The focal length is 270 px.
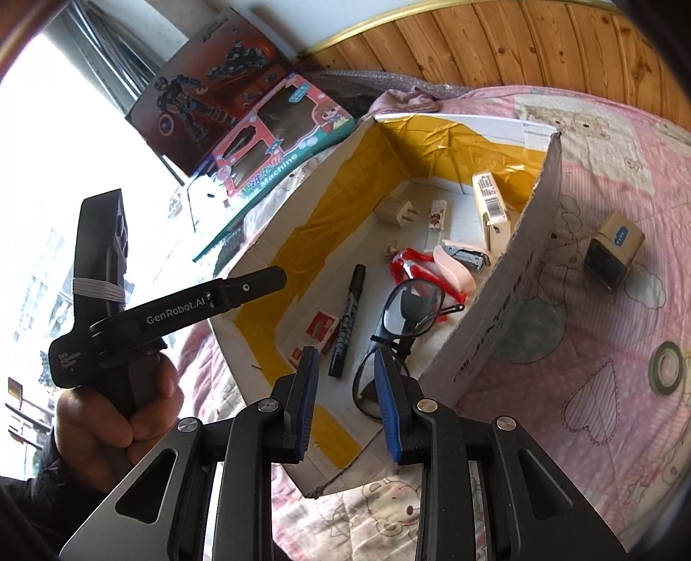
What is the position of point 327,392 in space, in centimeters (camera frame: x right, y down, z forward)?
(-1.5, 11.5, 26.9)

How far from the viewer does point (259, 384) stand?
0.625ft

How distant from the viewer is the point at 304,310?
34.3cm

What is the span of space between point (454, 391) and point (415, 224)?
0.713 feet

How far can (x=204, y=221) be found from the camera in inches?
22.64

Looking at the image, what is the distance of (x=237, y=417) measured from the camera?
71 millimetres

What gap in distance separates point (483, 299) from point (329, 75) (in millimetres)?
715

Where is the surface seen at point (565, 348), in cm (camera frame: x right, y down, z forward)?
(19.1, 5.4, 16.4)

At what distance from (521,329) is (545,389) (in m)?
0.060

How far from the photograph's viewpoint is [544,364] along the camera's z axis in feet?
0.558

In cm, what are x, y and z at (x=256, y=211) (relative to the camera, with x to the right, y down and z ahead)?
(-17.5, -15.4, 51.2)

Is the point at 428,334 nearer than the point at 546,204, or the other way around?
the point at 546,204

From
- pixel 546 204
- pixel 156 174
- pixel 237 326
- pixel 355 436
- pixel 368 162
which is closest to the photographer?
pixel 546 204

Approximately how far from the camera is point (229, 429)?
0.071 meters

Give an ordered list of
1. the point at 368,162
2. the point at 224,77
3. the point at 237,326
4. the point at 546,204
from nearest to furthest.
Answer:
the point at 546,204, the point at 237,326, the point at 368,162, the point at 224,77

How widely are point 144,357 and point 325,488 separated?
12.9 cm

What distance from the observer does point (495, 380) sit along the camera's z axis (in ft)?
0.622

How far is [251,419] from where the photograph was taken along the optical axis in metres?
0.071

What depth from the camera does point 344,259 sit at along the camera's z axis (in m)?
0.353

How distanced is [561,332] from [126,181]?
15.670ft

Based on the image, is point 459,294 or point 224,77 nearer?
point 459,294

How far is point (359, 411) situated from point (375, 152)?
30.2cm

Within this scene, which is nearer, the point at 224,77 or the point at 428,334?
the point at 428,334
